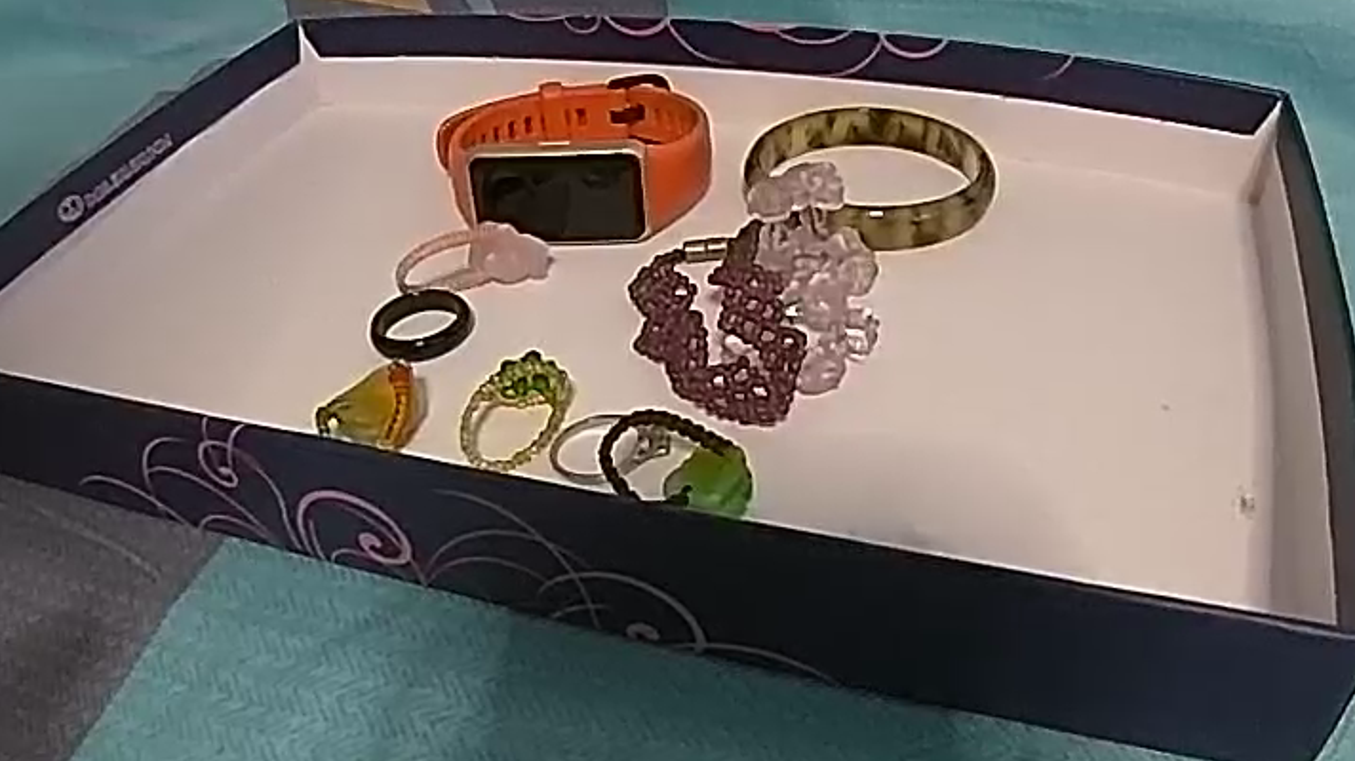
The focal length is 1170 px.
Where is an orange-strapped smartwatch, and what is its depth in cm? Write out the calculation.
Location: (573, 164)
Endpoints: (446, 173), (711, 153)
Size in pixels = sqrt((711 - 446)^2 + (173 - 153)^2) = 266 px
Actual size ≈ 6.3 cm
Distance = focal length * actual size / size in pixels = 1170 * 6.3 / 266 = 27.7 cm
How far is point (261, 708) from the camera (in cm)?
18.0
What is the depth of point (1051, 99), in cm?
27.6
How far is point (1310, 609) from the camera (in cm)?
16.2
